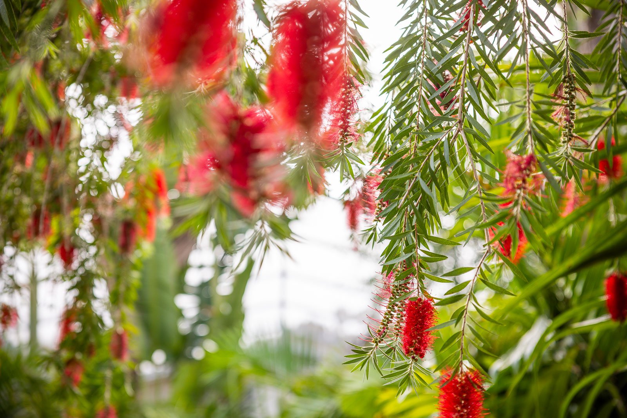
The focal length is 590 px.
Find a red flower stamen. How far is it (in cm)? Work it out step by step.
Location: (418, 327)
Edge pixels: (414, 358), (421, 297)
Apparent size = sqrt((421 - 414)^2 + (358 - 297)^2) = 61 px
Physical size: about 7.0 cm
Depth = focal length * physical size / apparent size = 590 * 7.0 / 61 = 67.7 cm
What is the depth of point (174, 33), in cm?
49.2
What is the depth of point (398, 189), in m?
0.713
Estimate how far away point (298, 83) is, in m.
0.566
